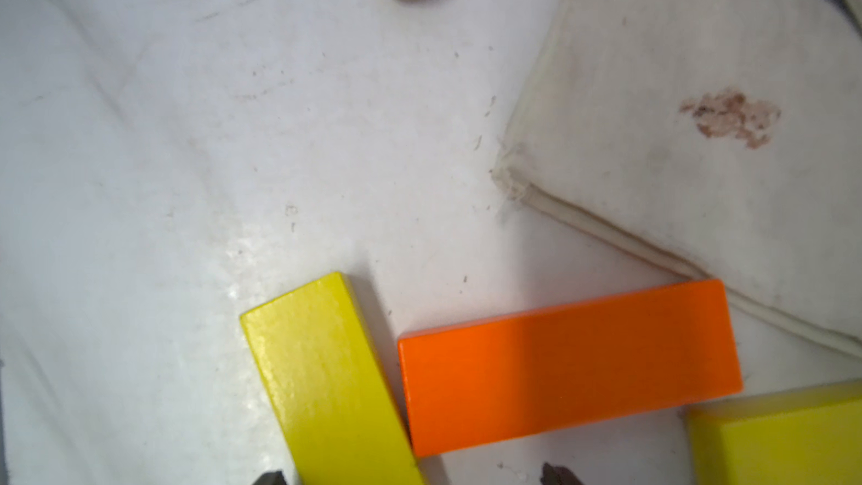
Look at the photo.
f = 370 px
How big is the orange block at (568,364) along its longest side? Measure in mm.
90 millimetres
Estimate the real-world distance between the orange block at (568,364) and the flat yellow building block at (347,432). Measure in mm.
61 millimetres
